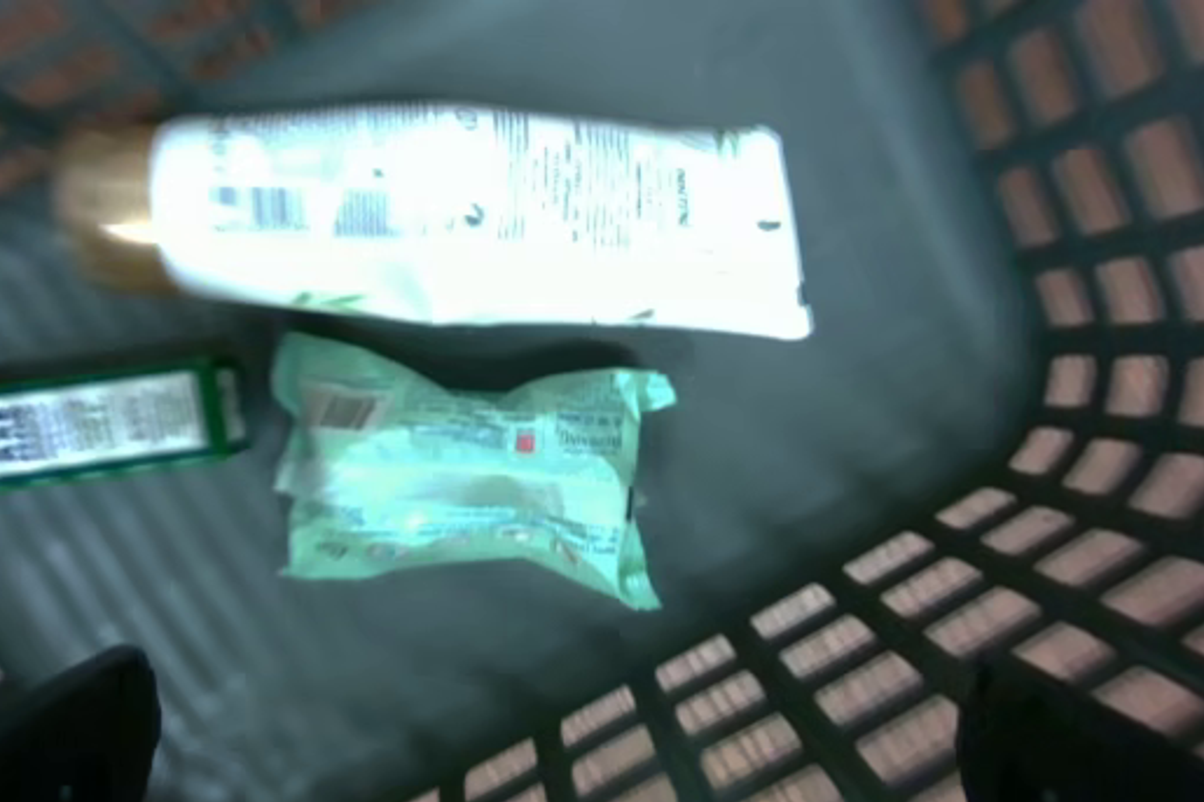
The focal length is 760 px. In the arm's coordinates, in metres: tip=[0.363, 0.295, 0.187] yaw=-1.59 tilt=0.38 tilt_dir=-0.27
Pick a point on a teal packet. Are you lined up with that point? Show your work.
Teal packet: at (433, 475)
Spot straight below the gripper: (502, 497)
Gap right in the image ≈ -0.020 m
Gap up in the image ≈ 0.006 m
Image right, in the arm's axes = (cos(yaw), sin(yaw)) = (cos(-1.59), sin(-1.59)) = (-0.019, -1.000)
Image up, in the arm's axes = (-sin(yaw), cos(yaw)) = (1.000, -0.019)
Move = gap right × image right + gap up × image up = -0.020 × (-0.019, -1.000) + 0.006 × (1.000, -0.019) = (0.006, 0.020) m
Goal = tip + move = (0.363, 0.295) + (0.006, 0.020) = (0.369, 0.315) m
Length of the move = √(0.006² + 0.020²) = 0.021 m
Lined up (within 0.02 m)? 0.021 ≥ 0.02, so no
